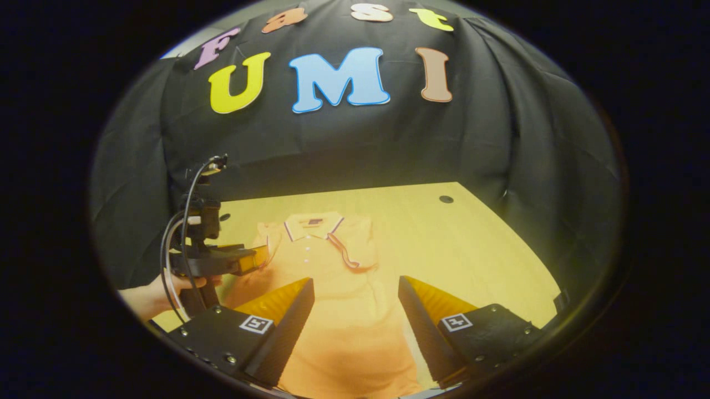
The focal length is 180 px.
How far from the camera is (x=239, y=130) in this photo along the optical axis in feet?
1.752

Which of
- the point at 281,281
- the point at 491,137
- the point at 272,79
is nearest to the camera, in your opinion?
the point at 281,281

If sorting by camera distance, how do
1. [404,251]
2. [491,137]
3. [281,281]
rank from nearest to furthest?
[281,281] < [404,251] < [491,137]

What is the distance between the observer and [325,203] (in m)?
0.597

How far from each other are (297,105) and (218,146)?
0.390 meters

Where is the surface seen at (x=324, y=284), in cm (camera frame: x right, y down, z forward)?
(-6.1, 17.7, 30.9)

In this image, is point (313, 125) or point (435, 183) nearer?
point (313, 125)

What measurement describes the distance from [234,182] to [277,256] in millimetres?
491

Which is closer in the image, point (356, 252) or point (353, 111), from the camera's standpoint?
point (356, 252)

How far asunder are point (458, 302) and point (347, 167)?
2.021 feet

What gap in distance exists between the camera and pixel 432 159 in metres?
0.656

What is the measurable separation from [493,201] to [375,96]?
2.493 ft

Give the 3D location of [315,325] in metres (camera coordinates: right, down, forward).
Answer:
(-0.067, 0.230, 0.225)

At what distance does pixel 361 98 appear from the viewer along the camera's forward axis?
1.728ft

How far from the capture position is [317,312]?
250mm

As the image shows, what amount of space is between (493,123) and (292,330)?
3.002 feet

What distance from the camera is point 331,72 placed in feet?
1.527

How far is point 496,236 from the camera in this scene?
1.191ft

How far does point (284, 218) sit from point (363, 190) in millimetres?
303

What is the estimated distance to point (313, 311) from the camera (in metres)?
0.252

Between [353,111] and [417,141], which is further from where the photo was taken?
[417,141]

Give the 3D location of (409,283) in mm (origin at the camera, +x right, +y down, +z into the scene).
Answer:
(45, 74, 128)

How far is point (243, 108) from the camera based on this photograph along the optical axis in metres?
0.492
